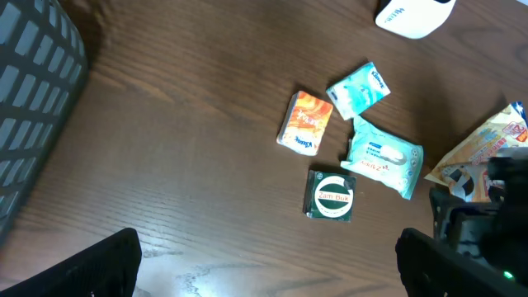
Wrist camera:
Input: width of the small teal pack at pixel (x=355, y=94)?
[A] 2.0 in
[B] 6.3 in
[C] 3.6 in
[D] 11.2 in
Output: A
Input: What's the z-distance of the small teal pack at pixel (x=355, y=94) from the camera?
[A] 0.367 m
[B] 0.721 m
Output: A
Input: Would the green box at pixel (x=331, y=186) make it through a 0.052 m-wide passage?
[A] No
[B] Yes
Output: A
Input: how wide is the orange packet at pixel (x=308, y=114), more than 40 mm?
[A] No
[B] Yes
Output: B
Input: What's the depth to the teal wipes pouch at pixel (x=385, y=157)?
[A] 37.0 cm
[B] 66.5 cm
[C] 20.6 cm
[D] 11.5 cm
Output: A
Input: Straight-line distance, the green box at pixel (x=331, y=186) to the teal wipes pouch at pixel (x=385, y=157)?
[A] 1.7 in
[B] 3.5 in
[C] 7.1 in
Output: B
